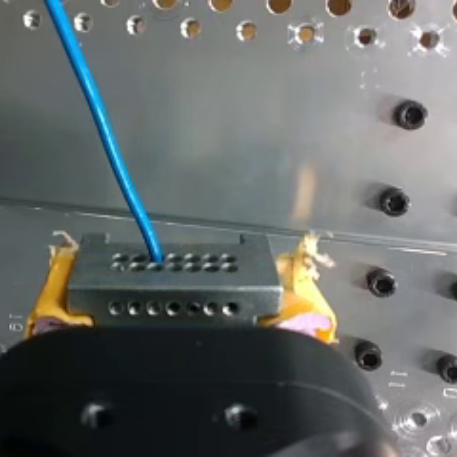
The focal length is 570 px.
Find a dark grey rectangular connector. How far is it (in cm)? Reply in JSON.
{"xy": [214, 282], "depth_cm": 11.6}
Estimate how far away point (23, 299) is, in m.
0.247
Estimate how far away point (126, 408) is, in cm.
7.3
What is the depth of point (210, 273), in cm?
11.8
